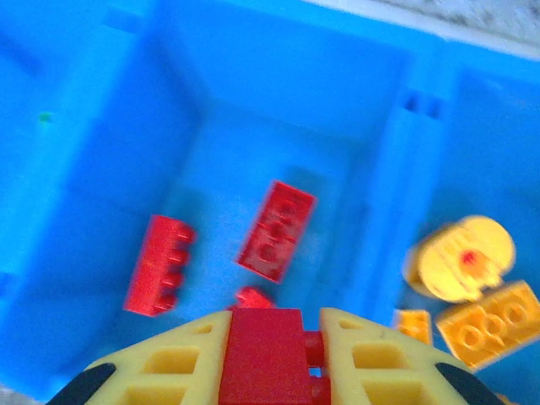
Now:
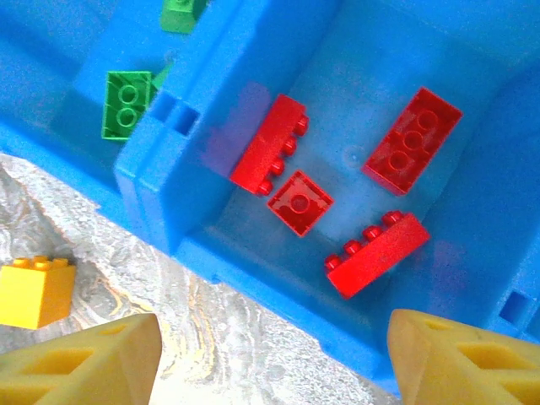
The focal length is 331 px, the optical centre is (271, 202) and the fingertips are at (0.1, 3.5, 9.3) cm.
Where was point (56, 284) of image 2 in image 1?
out of view
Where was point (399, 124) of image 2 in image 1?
[262, 218]
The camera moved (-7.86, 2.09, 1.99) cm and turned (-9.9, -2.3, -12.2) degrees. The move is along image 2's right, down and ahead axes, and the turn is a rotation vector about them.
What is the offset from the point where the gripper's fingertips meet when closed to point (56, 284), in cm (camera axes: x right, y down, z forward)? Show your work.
Match in image 1: out of view, so can't triangulate
Depth ≈ 22.9 cm
Right of the camera ≈ -15.1 cm
Down from the camera ≈ 5.7 cm
Offset = (right, down, depth) − fingertips = (-15.1, 5.7, 22.9) − (0.1, 3.5, 9.3) = (-15.2, 2.2, 13.6) cm
Between the fingers? no
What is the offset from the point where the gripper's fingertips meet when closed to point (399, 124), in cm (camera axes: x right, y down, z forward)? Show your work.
Match in image 1: (262, 218)
Lens distortion: small
With the camera's turn undone = (262, 218) rotated by (9.9, 2.3, 12.2) degrees = (278, 160)
Disparity in x = 278 − 399 = -121 px
Pixels from centre = 278 − 271 = 7 px
Depth = (focal length × move right − pixels from centre × move ahead) / disparity = (331 × (-7.86) − 7 × 1.99) / (-121) = (-2601.66 − 13.93) / (-121) = -2615.59 / (-121) = 21.6 cm
Right of the camera = (x − centre x) × depth / focal length = (399 − 271) × 21.6 / 331 = 8.4 cm
Down from the camera = (y − centre y) × depth / focal length = (124 − 202) × 21.6 / 331 = -5.1 cm
Offset = (right, down, depth) − fingertips = (8.4, -5.1, 21.6) − (0.1, 3.5, 9.3) = (8.3, -8.6, 12.3) cm
Between the fingers? no
